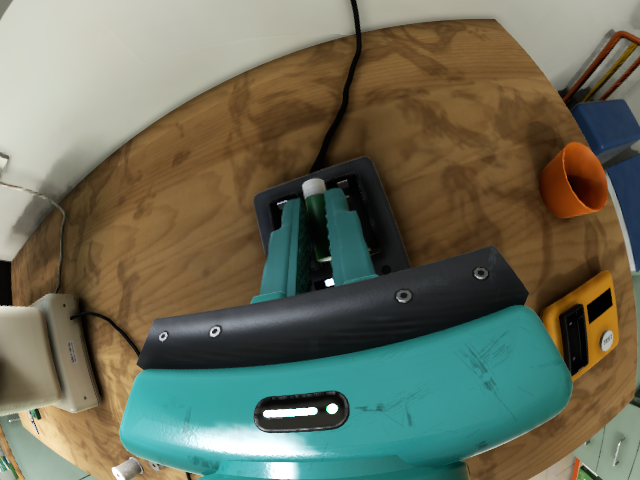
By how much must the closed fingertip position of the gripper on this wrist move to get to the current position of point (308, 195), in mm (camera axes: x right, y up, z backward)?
(-5, 8, -3)

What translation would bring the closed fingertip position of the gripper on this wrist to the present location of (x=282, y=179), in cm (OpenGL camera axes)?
(-3.4, 4.0, -9.5)

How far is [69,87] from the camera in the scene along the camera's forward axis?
173 millimetres

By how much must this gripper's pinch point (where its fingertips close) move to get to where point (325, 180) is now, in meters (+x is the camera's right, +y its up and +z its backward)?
(0.006, 0.030, -0.057)

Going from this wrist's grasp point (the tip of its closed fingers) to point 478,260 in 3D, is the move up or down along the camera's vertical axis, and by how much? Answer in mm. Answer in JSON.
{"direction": "down", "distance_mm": 24}

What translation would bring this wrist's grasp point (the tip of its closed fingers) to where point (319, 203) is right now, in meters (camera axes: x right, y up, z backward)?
(0.002, 0.003, 0.000)

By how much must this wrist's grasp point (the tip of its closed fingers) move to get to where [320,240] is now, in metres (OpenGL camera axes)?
(0.002, -0.019, 0.005)

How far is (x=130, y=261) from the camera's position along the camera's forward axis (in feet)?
0.89

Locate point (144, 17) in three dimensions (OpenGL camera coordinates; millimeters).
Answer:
(-179, 227, -154)

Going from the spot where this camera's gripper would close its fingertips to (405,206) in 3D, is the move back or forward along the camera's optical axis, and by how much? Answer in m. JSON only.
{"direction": "forward", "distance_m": 0.070}

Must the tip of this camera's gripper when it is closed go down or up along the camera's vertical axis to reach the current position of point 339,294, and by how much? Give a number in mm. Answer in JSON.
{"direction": "down", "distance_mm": 32}

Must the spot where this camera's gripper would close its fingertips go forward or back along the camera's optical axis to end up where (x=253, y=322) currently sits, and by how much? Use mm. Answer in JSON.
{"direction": "back", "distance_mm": 87}

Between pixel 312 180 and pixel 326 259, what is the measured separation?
48 mm

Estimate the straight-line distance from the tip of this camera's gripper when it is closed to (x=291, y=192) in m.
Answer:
0.07

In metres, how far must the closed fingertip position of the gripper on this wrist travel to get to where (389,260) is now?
0.07

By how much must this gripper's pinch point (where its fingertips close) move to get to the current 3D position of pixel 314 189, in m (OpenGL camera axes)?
(-0.001, 0.012, -0.002)

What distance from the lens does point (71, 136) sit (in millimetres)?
240

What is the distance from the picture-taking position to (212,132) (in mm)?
275
